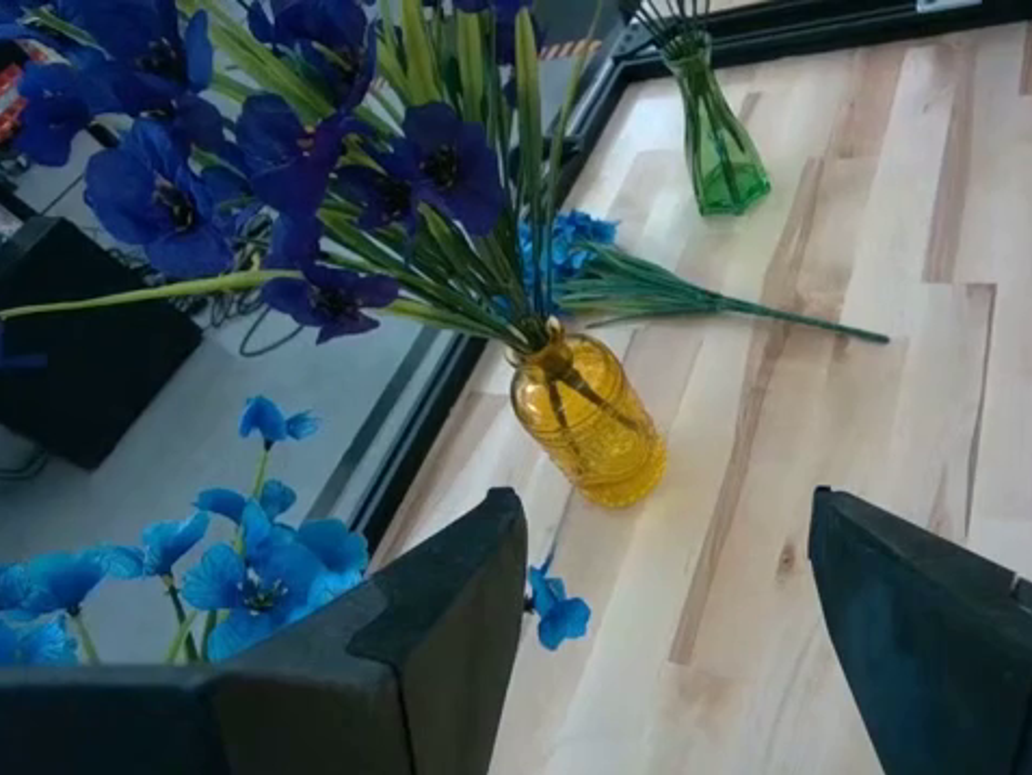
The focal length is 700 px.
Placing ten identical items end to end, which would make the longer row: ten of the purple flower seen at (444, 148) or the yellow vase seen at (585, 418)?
the yellow vase
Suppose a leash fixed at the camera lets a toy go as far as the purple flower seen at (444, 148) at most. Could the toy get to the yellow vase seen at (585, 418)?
no
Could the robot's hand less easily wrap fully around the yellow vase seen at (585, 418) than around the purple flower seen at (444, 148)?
yes
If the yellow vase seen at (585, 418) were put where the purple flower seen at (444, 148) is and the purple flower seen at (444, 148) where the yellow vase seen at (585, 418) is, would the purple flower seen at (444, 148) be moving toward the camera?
no
